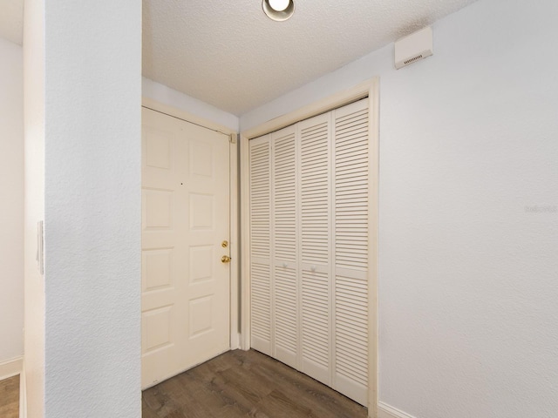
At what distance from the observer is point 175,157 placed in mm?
2104

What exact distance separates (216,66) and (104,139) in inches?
55.6

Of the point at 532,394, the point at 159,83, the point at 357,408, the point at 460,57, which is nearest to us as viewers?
the point at 532,394

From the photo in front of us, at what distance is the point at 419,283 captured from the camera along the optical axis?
4.75ft

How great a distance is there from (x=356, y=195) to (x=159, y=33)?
61.5 inches

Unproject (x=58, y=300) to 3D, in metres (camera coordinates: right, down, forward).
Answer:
(-0.51, 0.21, 0.59)

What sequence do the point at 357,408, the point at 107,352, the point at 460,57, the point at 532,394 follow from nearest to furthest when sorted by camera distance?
the point at 107,352, the point at 532,394, the point at 460,57, the point at 357,408

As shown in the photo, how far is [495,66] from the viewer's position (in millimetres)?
1231

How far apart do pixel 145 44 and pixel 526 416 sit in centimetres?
274

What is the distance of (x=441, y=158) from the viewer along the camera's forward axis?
1385 mm

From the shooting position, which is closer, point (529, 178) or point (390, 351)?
point (529, 178)

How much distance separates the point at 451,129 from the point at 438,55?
1.37ft

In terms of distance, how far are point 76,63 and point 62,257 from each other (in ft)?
1.53

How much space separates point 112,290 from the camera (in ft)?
2.17

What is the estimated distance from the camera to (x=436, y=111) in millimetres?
1406

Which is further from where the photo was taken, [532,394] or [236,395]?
[236,395]

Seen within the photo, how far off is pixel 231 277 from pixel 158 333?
0.76m

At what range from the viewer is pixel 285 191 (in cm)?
220

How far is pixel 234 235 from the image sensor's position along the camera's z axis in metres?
2.50

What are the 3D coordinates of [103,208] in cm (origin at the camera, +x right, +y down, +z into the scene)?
(-45, 0, 65)

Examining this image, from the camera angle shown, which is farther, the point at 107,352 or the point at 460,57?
the point at 460,57

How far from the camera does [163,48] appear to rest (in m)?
1.61

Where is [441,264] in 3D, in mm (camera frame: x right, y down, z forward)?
(874, 298, 1375)
